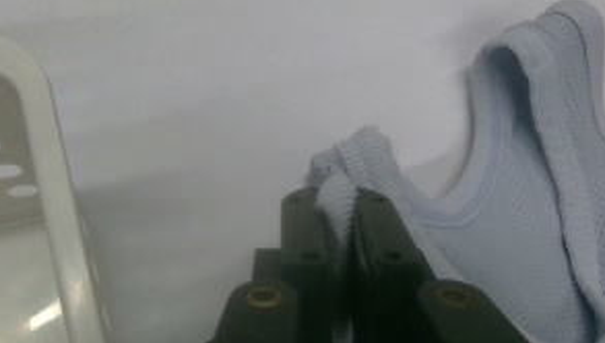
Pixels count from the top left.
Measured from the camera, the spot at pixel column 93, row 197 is 0.168 m away.
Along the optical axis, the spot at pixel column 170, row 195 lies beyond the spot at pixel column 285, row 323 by 0.111 m.
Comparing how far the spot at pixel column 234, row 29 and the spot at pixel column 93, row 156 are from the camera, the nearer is the spot at pixel column 93, row 156.
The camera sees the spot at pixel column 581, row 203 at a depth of 0.212 m.
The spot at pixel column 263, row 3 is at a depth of 0.216 m.
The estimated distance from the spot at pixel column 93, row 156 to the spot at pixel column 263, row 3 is 0.106 m.
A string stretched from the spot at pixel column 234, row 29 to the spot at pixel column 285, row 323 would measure 0.169 m.
